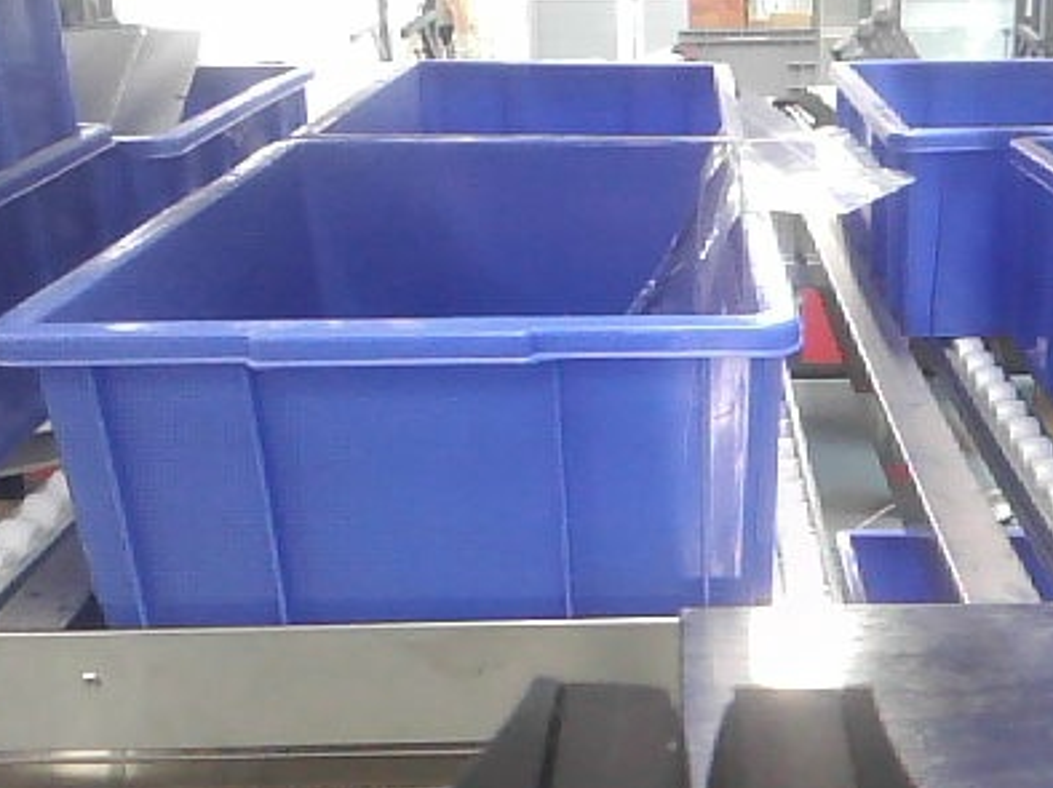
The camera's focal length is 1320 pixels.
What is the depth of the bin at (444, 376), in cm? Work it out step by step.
Physical size ≈ 31.5 cm
Opposite edges: (44, 384), (782, 371)
Size in the image = sqrt((782 - 44)^2 + (384 - 371)^2) = 738 px
Distance from the camera = focal length * physical size / size in the image = 1320 * 31.5 / 738 = 56.3 cm
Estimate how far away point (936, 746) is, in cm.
47.5
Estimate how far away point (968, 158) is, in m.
0.968
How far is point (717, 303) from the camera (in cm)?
75.7
